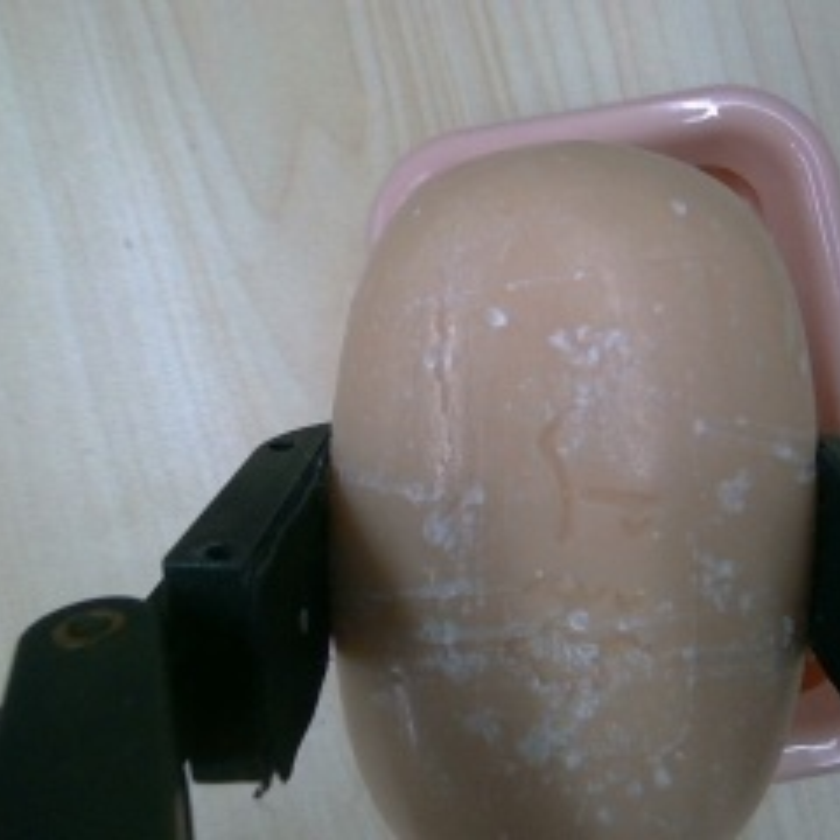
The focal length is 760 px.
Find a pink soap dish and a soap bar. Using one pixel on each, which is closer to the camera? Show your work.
Pink soap dish: pixel (799, 166), depth ≈ 13.5 cm
Soap bar: pixel (572, 509), depth ≈ 7.4 cm
Compare the depths: 7.4 < 13.5
Answer: soap bar
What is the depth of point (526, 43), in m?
0.169
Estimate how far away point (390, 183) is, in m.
0.133
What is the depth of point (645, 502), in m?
0.074
